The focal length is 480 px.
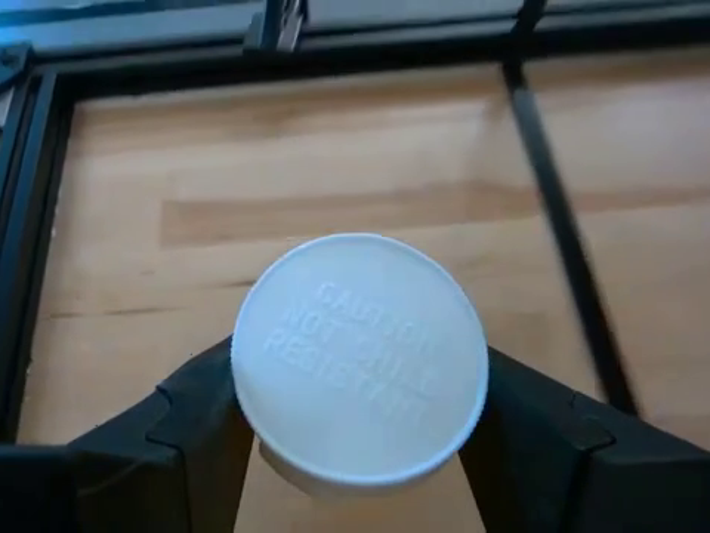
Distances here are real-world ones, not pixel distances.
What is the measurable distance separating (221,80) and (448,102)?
0.12 meters

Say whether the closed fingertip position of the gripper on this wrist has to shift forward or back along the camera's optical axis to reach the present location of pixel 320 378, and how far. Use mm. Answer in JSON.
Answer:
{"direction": "back", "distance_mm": 28}

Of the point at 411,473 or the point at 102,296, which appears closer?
the point at 411,473

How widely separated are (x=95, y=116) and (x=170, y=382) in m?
0.22

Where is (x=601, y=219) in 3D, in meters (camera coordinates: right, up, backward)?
(0.109, 0.021, -0.223)

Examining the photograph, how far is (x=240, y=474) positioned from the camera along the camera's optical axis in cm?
8.3

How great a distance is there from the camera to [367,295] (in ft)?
0.29

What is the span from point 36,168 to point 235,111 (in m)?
0.10

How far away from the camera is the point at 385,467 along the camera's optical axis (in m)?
0.08

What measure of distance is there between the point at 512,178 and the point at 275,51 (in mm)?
128

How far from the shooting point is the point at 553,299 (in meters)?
0.20

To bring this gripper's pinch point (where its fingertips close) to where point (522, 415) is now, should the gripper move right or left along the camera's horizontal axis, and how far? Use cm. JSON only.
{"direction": "right", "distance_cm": 2.5}

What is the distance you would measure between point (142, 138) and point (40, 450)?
0.23m

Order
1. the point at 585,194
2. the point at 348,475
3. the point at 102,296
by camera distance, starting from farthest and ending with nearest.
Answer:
1. the point at 585,194
2. the point at 102,296
3. the point at 348,475

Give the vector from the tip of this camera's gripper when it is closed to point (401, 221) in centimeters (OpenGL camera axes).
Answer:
(2.0, 4.0, -10.9)

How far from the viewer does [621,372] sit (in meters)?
0.19

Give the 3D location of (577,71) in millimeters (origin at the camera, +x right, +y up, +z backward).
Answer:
(117, 103, -264)

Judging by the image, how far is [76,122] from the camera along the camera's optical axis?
0.24 metres

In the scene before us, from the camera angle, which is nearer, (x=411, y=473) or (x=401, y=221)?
(x=411, y=473)

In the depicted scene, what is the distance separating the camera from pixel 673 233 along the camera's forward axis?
22.1 centimetres

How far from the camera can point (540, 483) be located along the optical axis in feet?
0.23

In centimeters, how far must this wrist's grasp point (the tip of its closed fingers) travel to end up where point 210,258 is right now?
11.8

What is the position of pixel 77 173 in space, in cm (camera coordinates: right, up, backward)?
(-13.6, 4.5, -22.3)

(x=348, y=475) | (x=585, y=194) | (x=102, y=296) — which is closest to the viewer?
(x=348, y=475)

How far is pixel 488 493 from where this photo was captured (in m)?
0.09

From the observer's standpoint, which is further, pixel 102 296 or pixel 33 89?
pixel 33 89

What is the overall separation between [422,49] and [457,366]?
0.22 m
